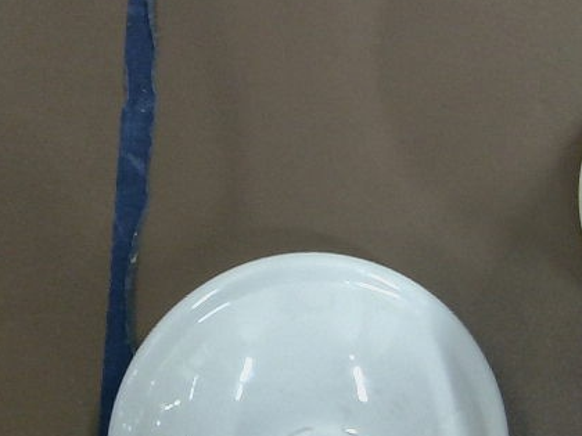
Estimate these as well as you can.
In camera coordinates, pixel (x=161, y=395) has a depth of seventeen centimetres.
From where the picture was taken, pixel (x=512, y=28) is about nineteen centimetres away.
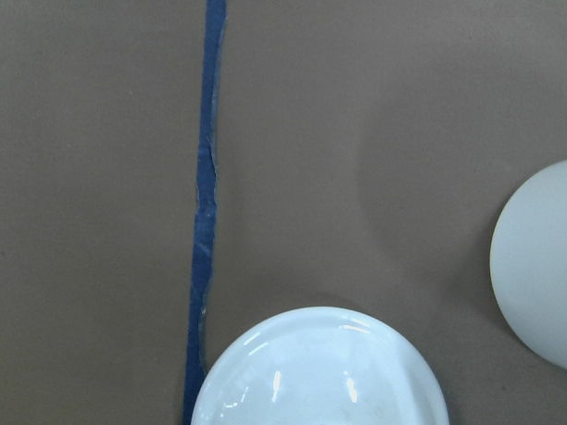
In camera coordinates, pixel (x=78, y=414) has a depth of nineteen centimetres.
From where the picture was taken, pixel (x=121, y=128) is about nineteen centimetres away.
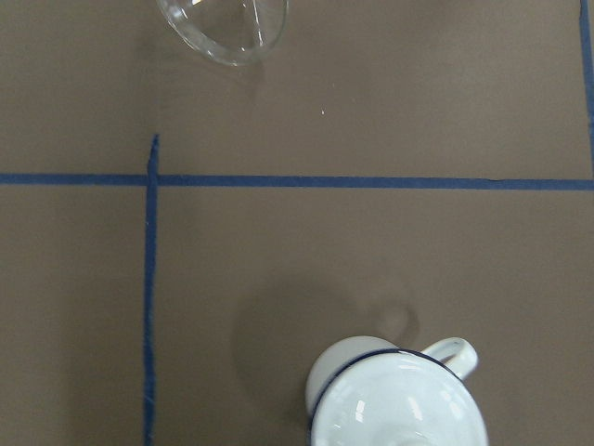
In camera coordinates, pixel (x=267, y=373) has a depth of thirty-six centimetres.
From where the picture was taken, pixel (x=298, y=430) is about thirty-six centimetres away.
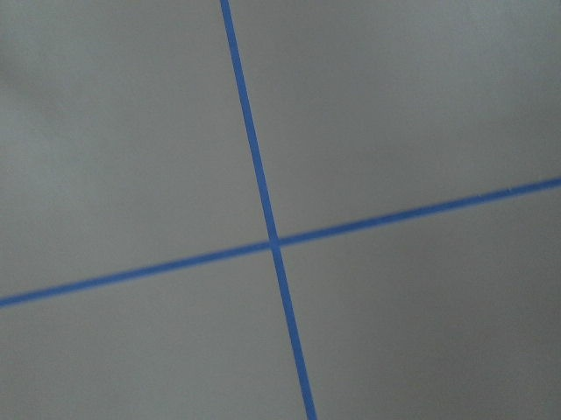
In camera coordinates, pixel (x=278, y=14) has a depth of forty-six centimetres.
From where the picture was taken, pixel (x=547, y=52) is about forty-five centimetres away.
